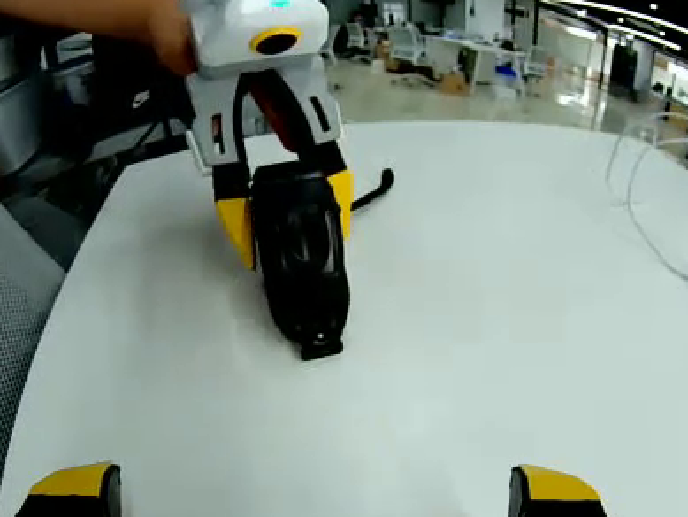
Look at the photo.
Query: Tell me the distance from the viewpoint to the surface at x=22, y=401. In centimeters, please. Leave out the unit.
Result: 16.0
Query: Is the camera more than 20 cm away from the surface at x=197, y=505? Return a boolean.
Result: False
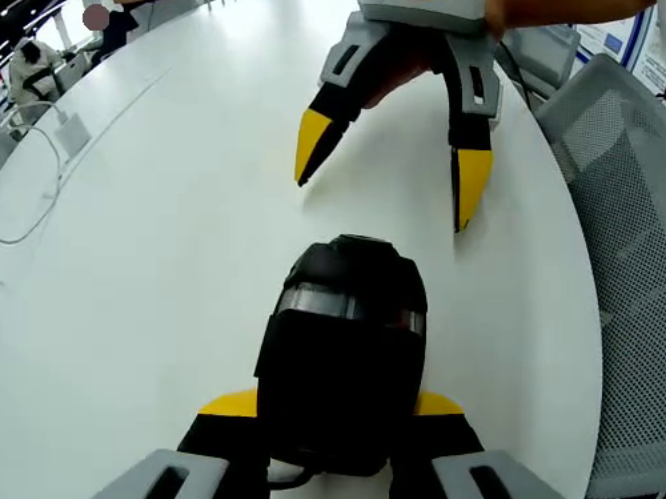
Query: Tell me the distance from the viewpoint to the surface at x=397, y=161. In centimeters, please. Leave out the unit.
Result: 21.9
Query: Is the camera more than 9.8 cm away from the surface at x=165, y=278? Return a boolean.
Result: True
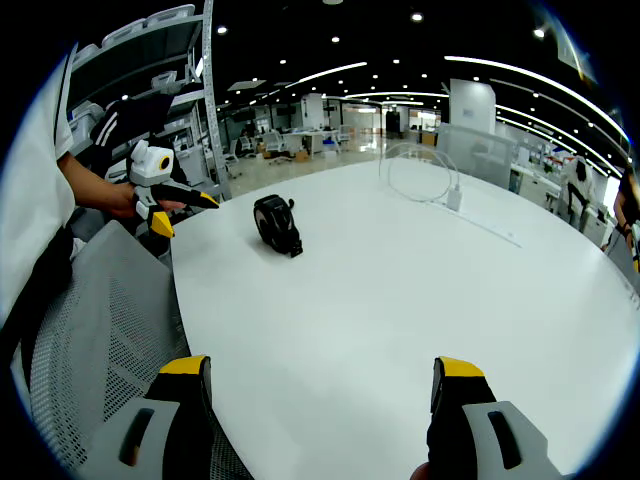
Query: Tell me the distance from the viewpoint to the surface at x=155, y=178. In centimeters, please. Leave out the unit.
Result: 26.6
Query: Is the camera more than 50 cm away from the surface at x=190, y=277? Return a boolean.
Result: False
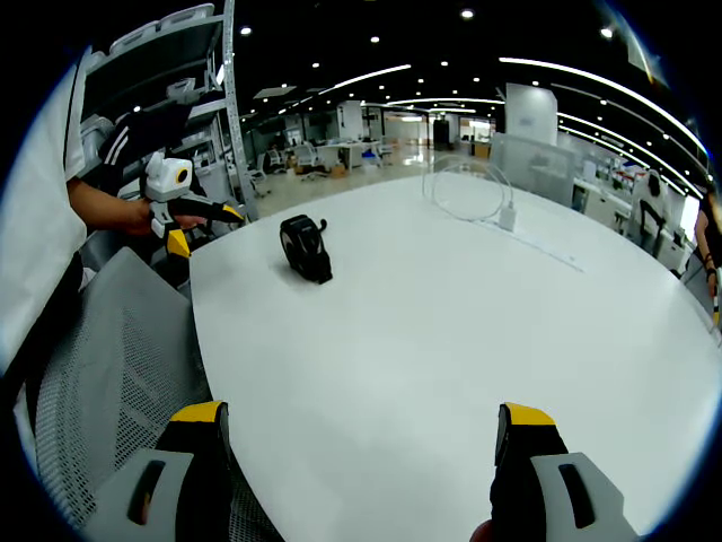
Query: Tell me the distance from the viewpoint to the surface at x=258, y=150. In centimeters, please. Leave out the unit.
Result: 440.0
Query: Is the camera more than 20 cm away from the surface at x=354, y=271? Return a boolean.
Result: True
